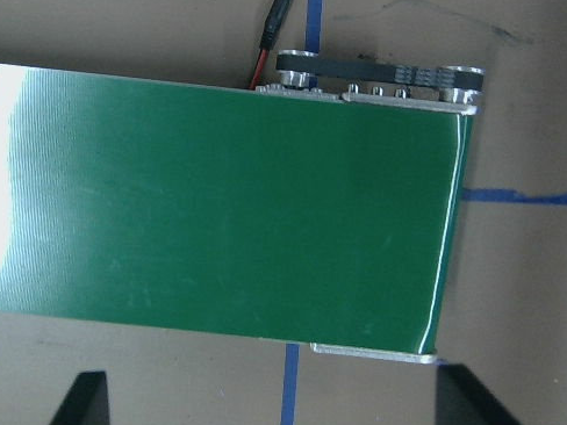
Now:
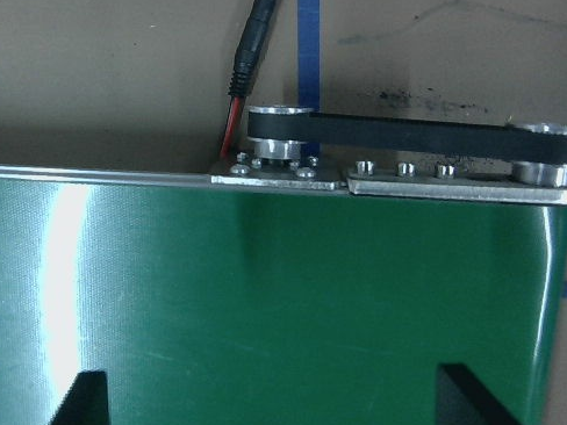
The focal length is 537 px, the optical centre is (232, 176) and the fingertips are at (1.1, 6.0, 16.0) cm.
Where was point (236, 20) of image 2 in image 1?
out of view
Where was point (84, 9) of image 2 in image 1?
out of view
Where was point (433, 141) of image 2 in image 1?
[394, 75]
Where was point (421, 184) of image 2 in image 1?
[387, 97]
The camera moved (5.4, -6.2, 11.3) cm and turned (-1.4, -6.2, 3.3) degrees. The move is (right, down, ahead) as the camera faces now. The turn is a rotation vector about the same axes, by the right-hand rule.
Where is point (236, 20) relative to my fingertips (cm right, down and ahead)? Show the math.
Match in image 1: out of view, so can't triangulate
Depth by eye ≈ 25.0 cm
Right of the camera = (x - centre x) * depth / focal length = (236 - 232) * 25.0 / 537 = 0.2 cm
Down from the camera = (y - centre y) * depth / focal length = (20 - 176) * 25.0 / 537 = -7.3 cm
Offset = (right, down, depth) - fingertips = (0.2, -7.3, 25.0) - (1.1, 6.0, 16.0) = (-0.9, -13.3, 9.0) cm
Between the fingers? no
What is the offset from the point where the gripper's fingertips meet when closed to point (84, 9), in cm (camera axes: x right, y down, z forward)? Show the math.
Match in image 1: out of view, so can't triangulate
Depth by eye ≈ 25.6 cm
Right of the camera = (x - centre x) * depth / focal length = (84 - 232) * 25.6 / 537 = -7.1 cm
Down from the camera = (y - centre y) * depth / focal length = (9 - 176) * 25.6 / 537 = -8.0 cm
Offset = (right, down, depth) - fingertips = (-7.1, -8.0, 25.6) - (1.1, 6.0, 16.0) = (-8.2, -14.0, 9.6) cm
Between the fingers? no
